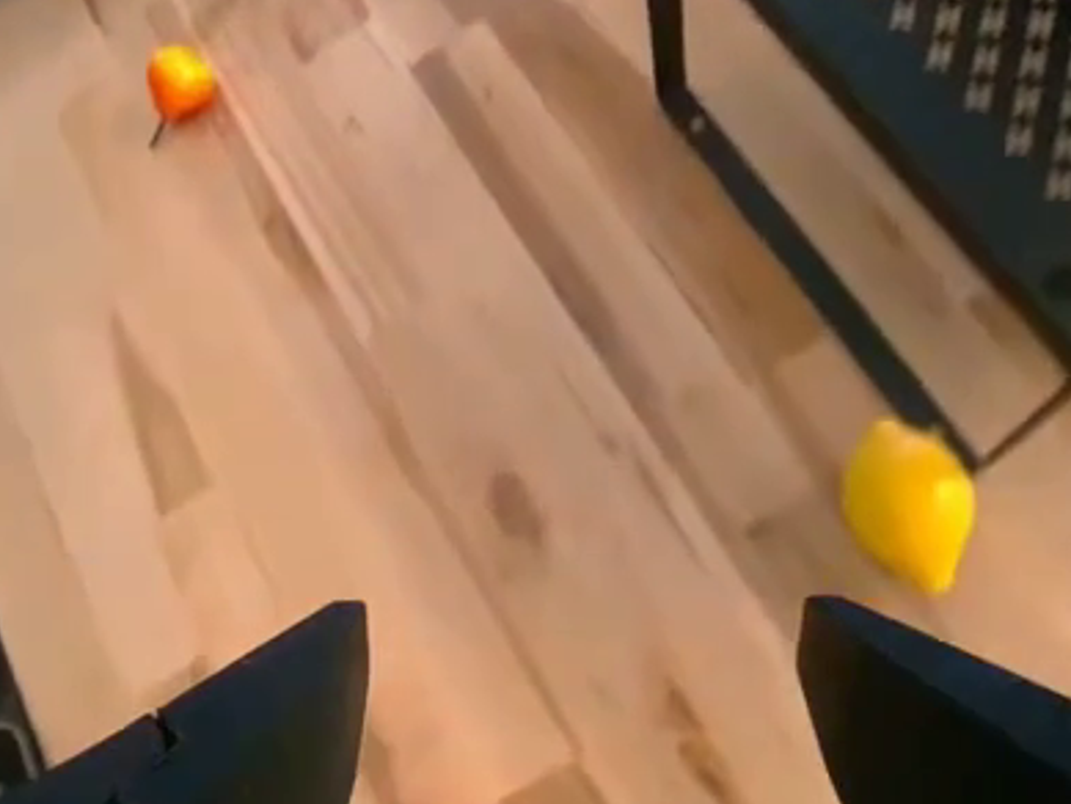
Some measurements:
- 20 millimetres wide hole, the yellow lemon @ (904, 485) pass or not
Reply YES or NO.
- NO
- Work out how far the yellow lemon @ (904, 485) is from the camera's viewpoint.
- Measured from the camera, the yellow lemon @ (904, 485) is 30.9 centimetres away.
